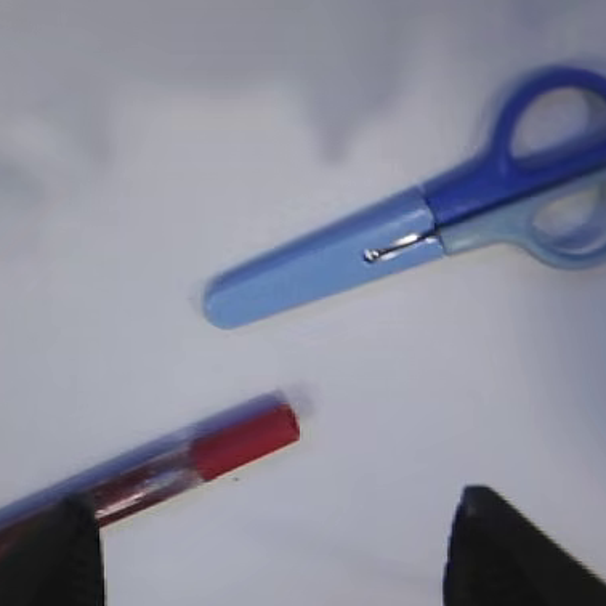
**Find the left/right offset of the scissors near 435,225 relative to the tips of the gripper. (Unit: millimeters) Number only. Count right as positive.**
+47

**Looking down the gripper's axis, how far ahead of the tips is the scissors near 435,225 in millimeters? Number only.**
106

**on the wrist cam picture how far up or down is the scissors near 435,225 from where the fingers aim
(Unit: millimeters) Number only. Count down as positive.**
-15

